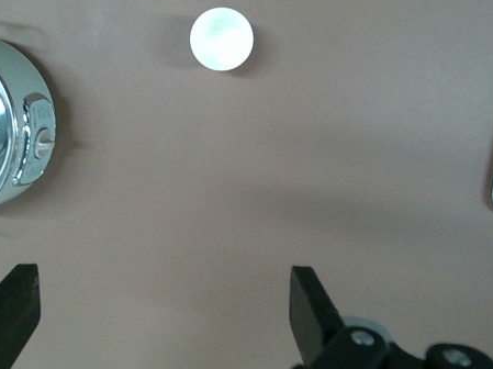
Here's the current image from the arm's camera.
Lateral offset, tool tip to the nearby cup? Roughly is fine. right by 48 mm
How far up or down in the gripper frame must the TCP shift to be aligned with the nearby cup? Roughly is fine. up by 144 mm
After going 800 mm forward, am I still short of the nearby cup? no
